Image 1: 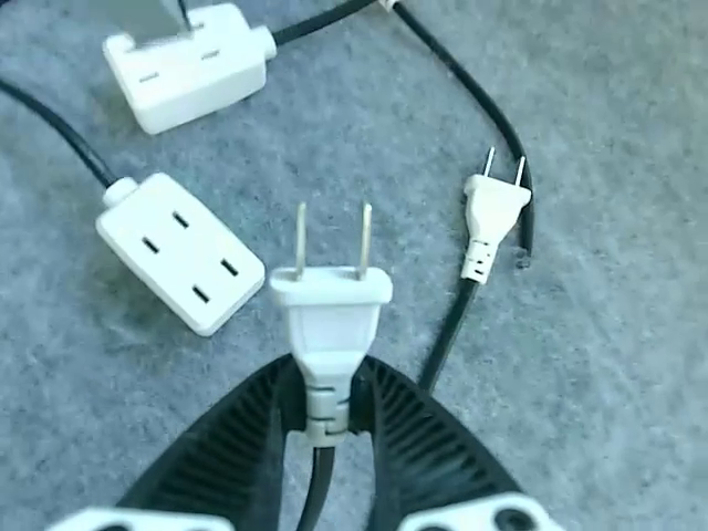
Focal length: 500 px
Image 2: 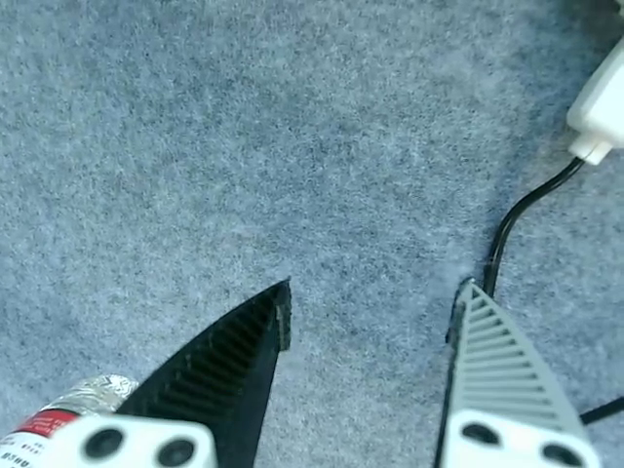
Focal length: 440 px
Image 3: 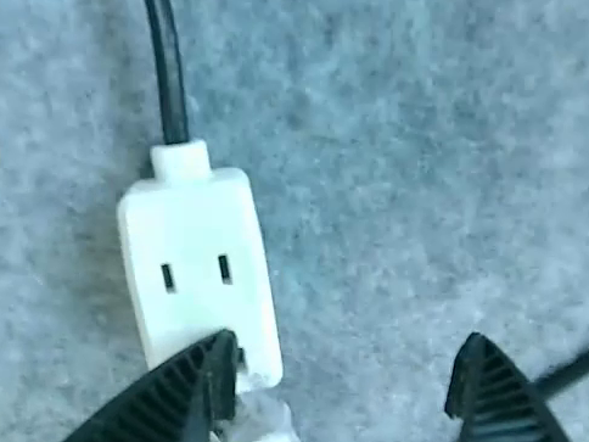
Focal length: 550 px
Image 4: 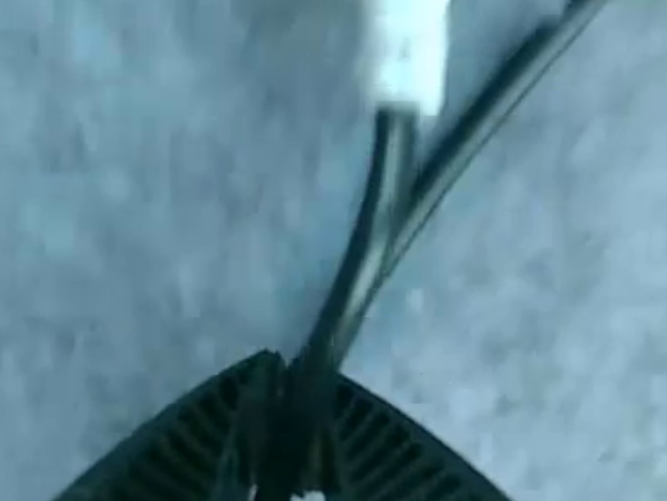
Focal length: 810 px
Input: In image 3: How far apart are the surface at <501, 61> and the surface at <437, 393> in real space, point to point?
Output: Around 8.2 centimeters, point to point.
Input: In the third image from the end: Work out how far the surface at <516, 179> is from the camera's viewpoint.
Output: Approximately 17.6 centimeters.
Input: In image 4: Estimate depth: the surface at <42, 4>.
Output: 11.4 centimeters from the camera.
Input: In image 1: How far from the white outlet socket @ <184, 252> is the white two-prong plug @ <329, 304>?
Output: It's about 7.3 centimeters.
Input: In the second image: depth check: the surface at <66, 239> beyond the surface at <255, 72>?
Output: Yes
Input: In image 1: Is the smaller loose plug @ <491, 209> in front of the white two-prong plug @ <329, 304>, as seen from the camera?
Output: No
